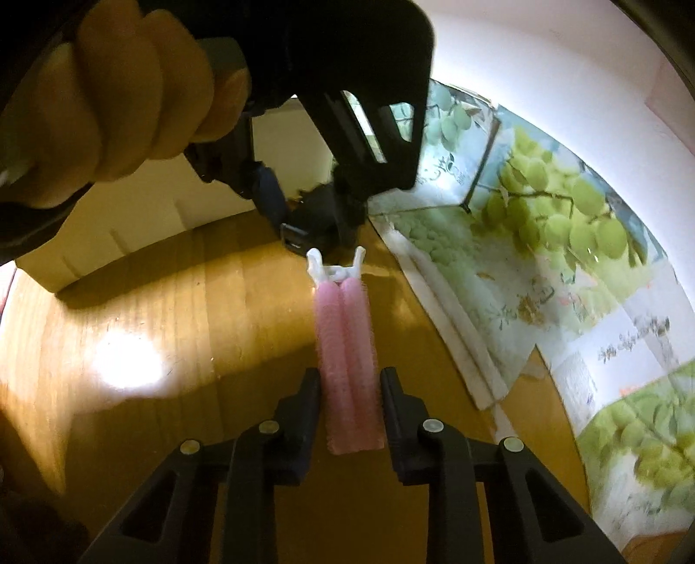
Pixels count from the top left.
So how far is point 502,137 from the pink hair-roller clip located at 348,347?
0.187 m
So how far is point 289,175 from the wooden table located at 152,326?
0.137 m
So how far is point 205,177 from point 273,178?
0.041 m
